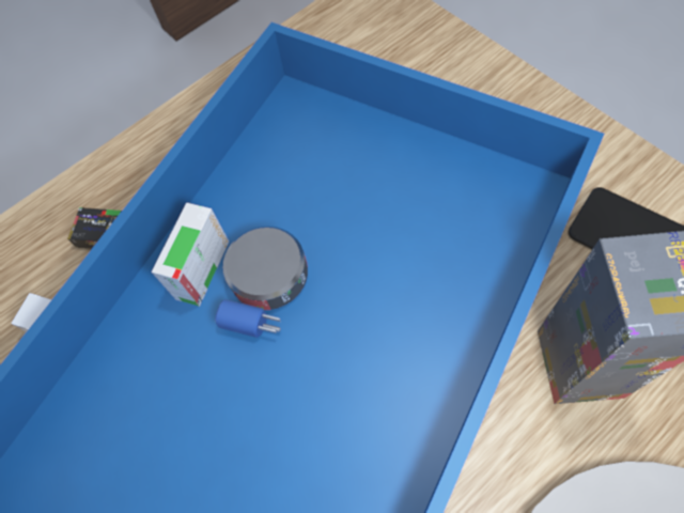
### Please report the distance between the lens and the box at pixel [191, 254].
22.1 inches.

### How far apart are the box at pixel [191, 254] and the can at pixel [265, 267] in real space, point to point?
2.9 inches.

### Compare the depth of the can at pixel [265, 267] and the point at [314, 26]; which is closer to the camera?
The can at pixel [265, 267].

